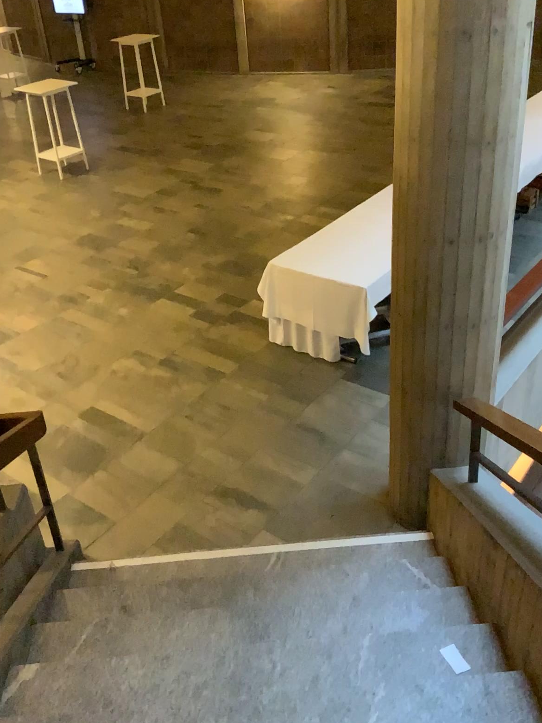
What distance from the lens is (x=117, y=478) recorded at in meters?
4.80

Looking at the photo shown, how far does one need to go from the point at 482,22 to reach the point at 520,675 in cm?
236

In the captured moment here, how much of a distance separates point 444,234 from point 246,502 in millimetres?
2099

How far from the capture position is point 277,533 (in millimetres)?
4221

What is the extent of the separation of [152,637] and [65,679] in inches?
15.3

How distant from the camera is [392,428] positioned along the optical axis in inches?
158

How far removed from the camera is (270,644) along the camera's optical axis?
3007mm

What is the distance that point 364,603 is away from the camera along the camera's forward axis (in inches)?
131

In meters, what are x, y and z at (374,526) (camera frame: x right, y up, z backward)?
(0.58, -0.92, -4.19)

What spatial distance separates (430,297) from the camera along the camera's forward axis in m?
3.40

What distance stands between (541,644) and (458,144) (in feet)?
6.17

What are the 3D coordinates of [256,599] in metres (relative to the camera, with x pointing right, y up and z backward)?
(-0.07, -1.08, -3.41)

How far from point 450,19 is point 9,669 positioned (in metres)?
3.06

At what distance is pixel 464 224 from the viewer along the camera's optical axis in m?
3.17

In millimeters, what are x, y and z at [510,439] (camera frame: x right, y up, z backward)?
(896, -291, -2806)

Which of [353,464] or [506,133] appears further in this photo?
[353,464]

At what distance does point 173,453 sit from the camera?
4998 millimetres

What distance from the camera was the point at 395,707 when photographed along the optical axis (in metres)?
2.55

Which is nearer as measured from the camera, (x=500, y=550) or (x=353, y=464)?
(x=500, y=550)

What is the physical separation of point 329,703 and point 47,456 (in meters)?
2.97
